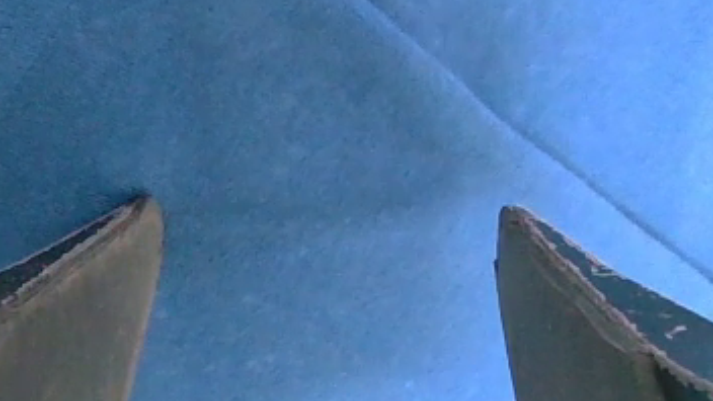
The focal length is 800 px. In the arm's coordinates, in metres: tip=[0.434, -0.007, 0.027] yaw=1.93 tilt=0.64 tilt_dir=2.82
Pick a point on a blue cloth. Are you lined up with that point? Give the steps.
Blue cloth: pixel (375, 41)
Where the gripper would land, going straight down: (296, 193)
Error right in the image ≈ 0.016 m
Error up in the image ≈ 0.030 m
Image right, in the arm's axes = (cos(yaw), sin(yaw)) = (cos(1.93), sin(1.93)) = (-0.352, 0.936)
Image up, in the arm's axes = (-sin(yaw), cos(yaw)) = (-0.936, -0.352)
Move = error right × image right + error up × image up = 0.016 × (-0.352, 0.936) + 0.030 × (-0.936, -0.352) = (-0.034, 0.004) m
Goal = tip + move = (0.434, -0.007) + (-0.034, 0.004) = (0.400, -0.003) m
Distance to move = √((-0.034)² + 0.004²) = 0.034 m
Lined up (within 0.02 m)? 0.034 ≥ 0.02, so no
